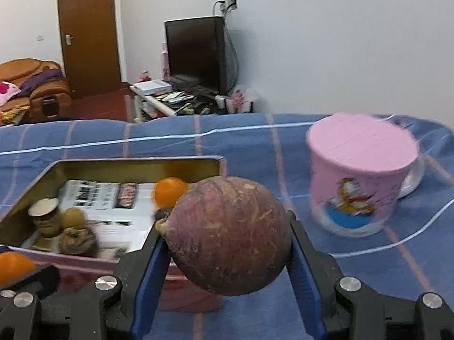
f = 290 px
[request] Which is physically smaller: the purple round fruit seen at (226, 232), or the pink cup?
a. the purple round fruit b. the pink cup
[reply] a
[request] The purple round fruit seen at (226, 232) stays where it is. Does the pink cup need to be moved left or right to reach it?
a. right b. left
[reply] b
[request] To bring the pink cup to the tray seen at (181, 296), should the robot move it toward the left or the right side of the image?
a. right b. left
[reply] b
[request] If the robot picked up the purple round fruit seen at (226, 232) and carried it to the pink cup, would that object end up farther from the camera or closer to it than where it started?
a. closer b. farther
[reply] b
